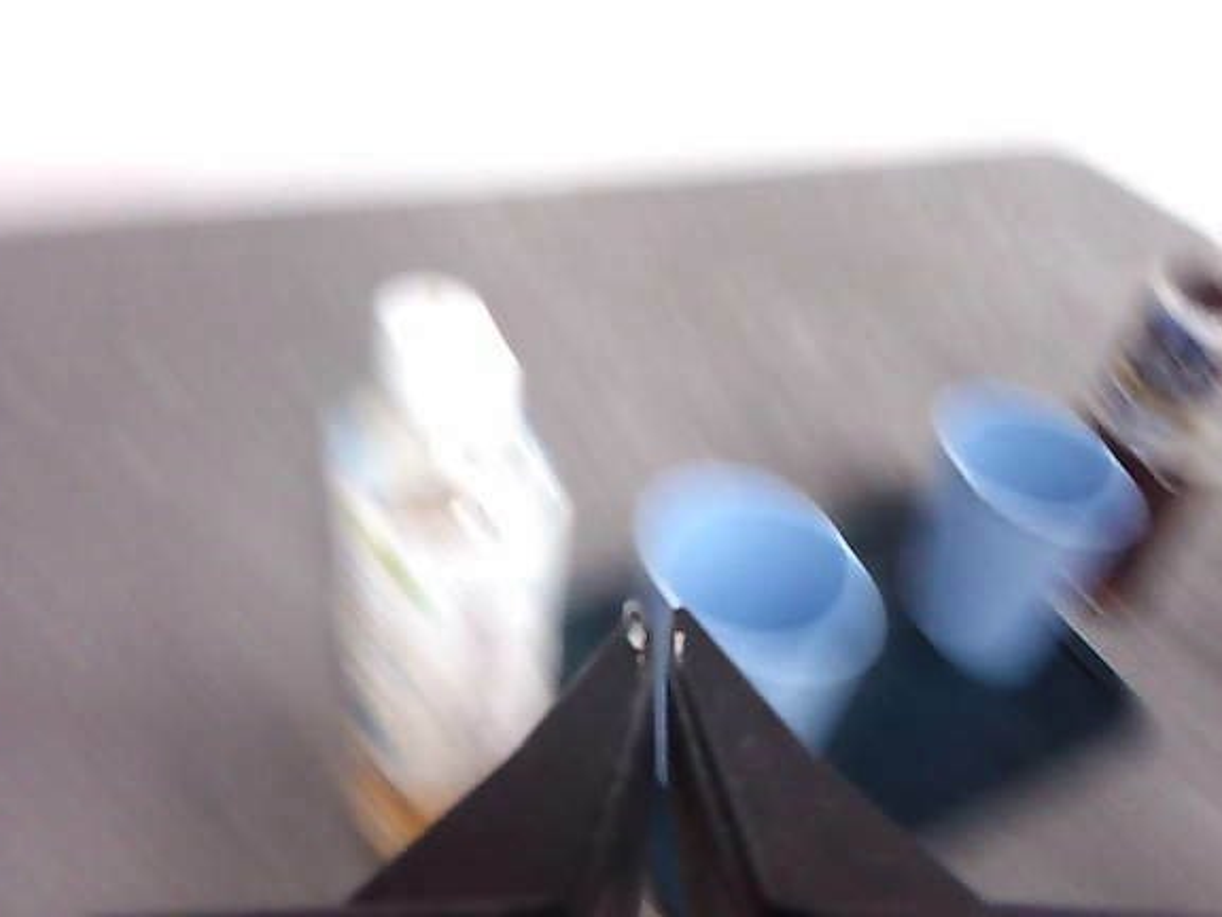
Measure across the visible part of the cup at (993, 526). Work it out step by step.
True span ~ 13.2 cm
Edge pixels: (919, 625), (1074, 418)
Span in pixels = sqrt((1074 - 919)**2 + (625 - 418)**2) = 259 px
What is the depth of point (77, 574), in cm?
44.7
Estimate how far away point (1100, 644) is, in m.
0.525
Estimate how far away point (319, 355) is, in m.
0.603
